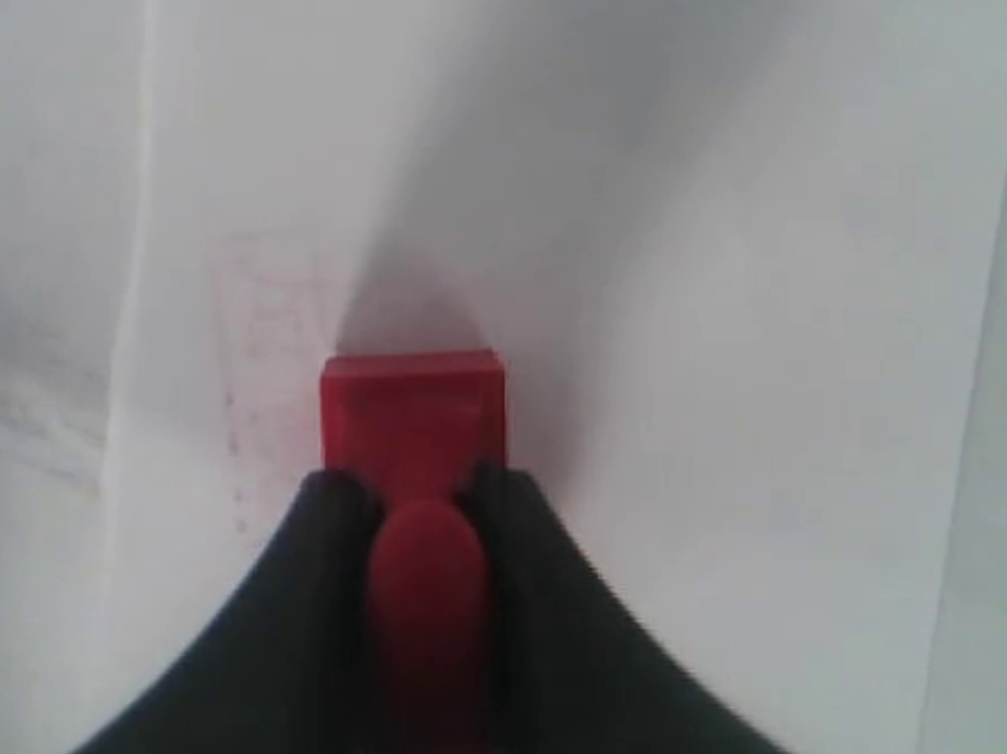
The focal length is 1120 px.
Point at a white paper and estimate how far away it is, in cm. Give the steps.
Position in the image: (680, 169)
Endpoints: (139, 249), (974, 366)
Size in pixels = √((974 − 139)² + (366 − 249)²) = 843 px
Real size ≈ 10.4 cm
Depth = focal length × real size ÷ size in pixels = 1120 × 10.4 ÷ 843 = 13.8 cm
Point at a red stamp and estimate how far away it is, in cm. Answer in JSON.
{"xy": [412, 407], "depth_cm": 11.6}
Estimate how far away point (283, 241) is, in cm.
13.8
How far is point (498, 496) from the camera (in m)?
0.108
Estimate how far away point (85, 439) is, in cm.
13.9
